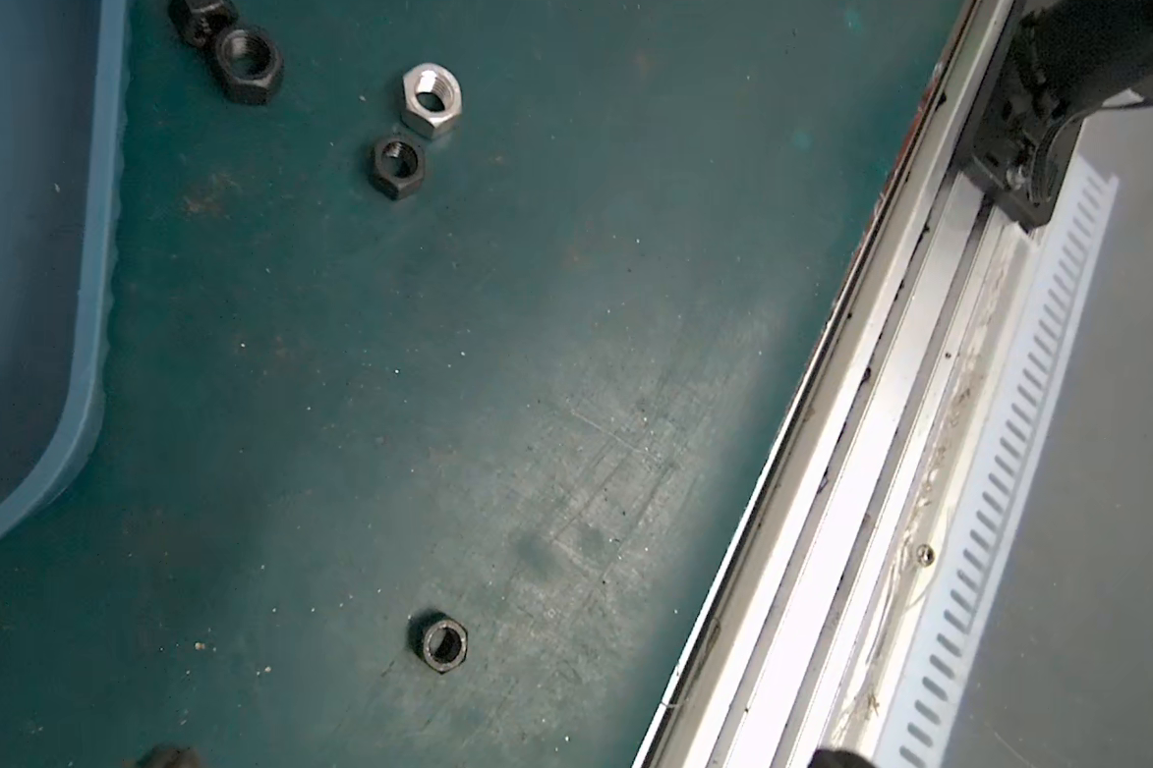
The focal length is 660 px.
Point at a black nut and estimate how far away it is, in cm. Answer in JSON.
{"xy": [250, 62], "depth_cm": 25.5}
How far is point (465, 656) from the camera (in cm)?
25.4
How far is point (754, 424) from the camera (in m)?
0.310
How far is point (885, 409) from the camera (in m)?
0.336
